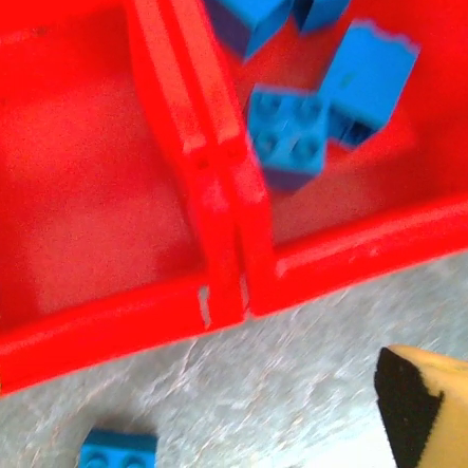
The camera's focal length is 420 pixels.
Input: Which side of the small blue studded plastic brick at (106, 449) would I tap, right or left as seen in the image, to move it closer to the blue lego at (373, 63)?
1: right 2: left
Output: 2
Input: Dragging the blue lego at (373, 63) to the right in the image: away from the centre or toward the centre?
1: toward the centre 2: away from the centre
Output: 2
